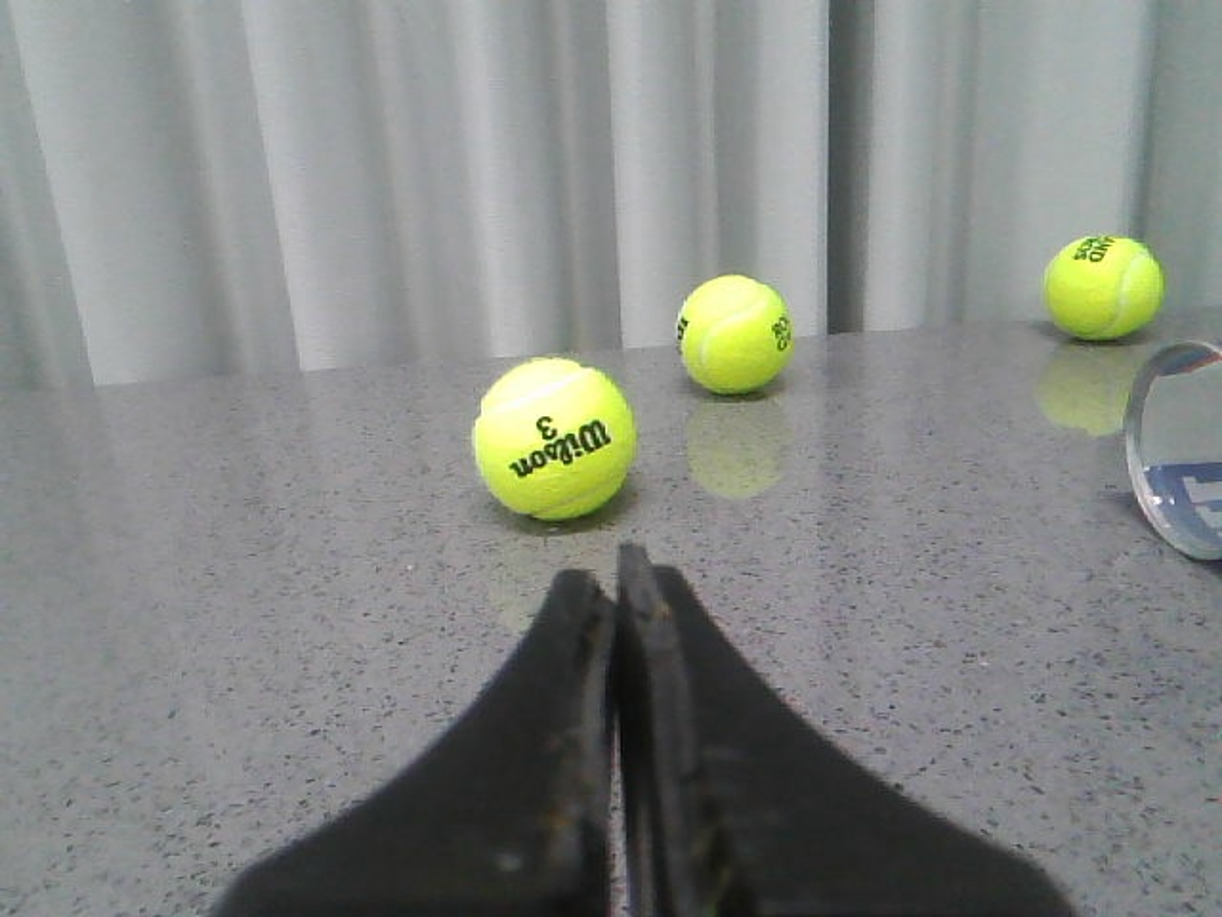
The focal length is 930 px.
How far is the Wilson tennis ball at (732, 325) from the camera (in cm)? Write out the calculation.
Real size ≈ 6.7 cm
Edges: (720, 277), (749, 390)
Size in pixels = √((749 - 720)² + (390 - 277)²) = 117 px
Distance from the camera = focal length × real size / size in pixels = 930 × 6.7 / 117 = 53.3 cm
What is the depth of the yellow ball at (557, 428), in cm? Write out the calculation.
Real size ≈ 6.6 cm
Edges: (531, 514), (578, 363)
Size in pixels = √((578 - 531)² + (514 - 363)²) = 158 px
Distance from the camera = focal length × real size / size in pixels = 930 × 6.6 / 158 = 38.8 cm
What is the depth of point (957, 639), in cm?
29.7
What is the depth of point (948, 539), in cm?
36.2
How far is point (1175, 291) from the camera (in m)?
0.70
